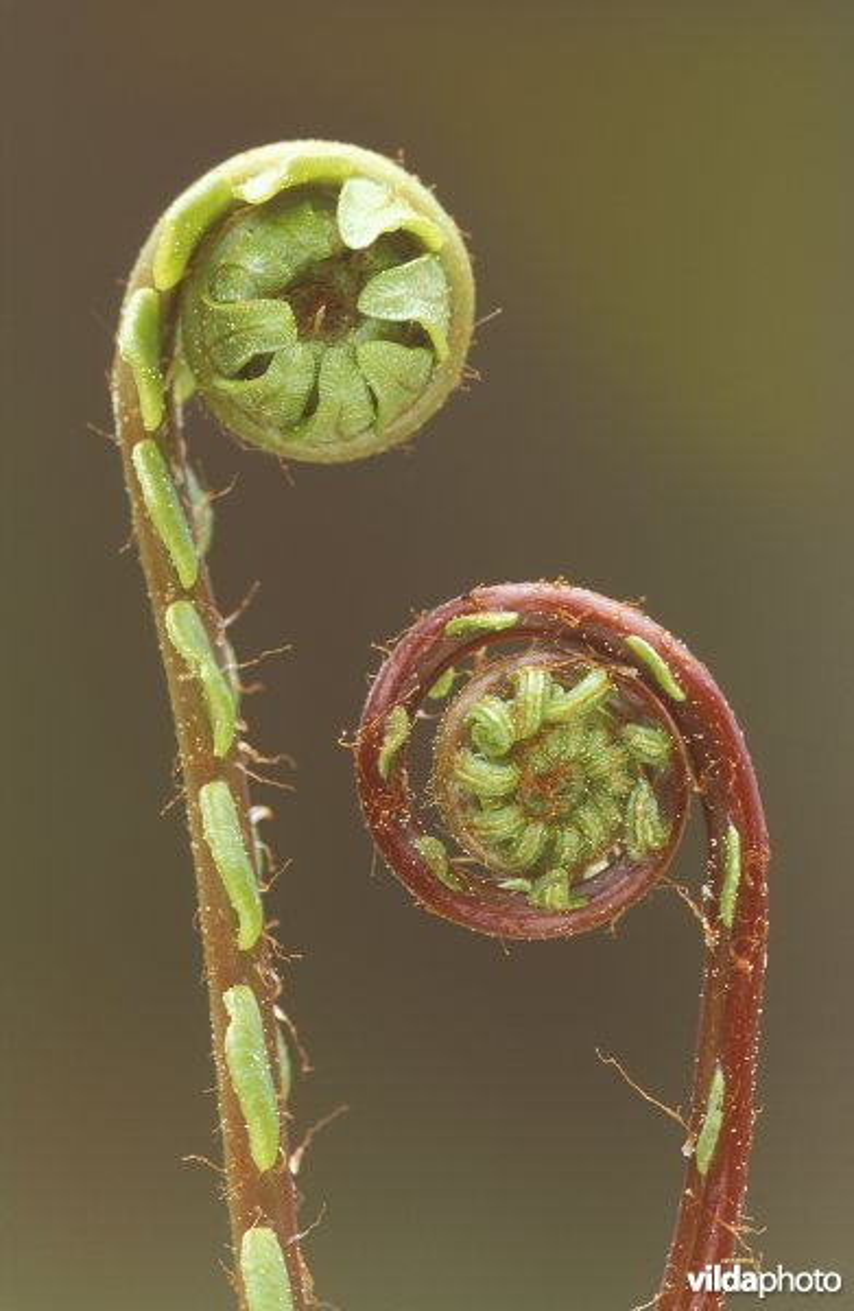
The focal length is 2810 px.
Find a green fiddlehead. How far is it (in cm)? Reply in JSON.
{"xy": [287, 379], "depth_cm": 9.5}
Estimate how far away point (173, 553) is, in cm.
9.4
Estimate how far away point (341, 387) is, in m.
0.095
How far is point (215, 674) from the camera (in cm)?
9.4
